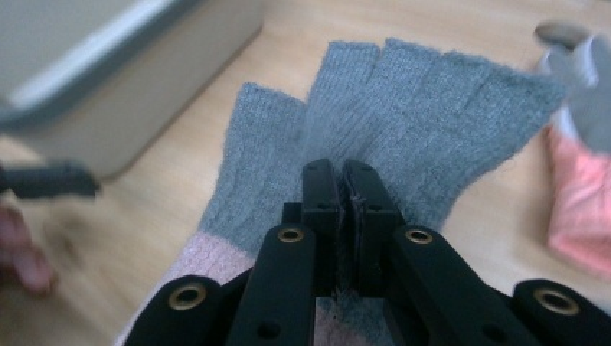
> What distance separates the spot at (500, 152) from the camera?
Approx. 0.102 m.
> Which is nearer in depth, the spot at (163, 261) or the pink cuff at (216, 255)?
The pink cuff at (216, 255).
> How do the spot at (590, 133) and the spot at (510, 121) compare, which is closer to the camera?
The spot at (510, 121).
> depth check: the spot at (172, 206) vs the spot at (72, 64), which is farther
The spot at (172, 206).
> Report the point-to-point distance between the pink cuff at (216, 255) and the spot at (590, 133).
Approx. 0.249 m.
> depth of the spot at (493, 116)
Approx. 0.105 m.
